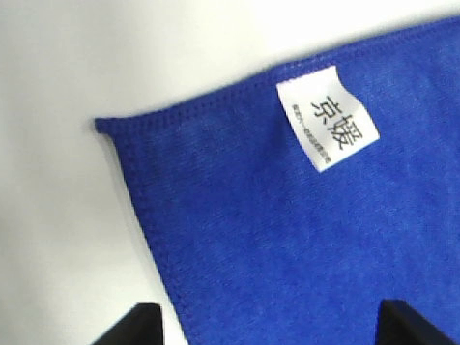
Q1. If this photo were printed on thin paper and viewed from the back against a light, which side would the printed tag at (329, 121) be on, left or right?
A1. Left.

Q2. Does the printed tag at (329, 121) lie within pixel columns width / 2 to width?
A2. Yes.

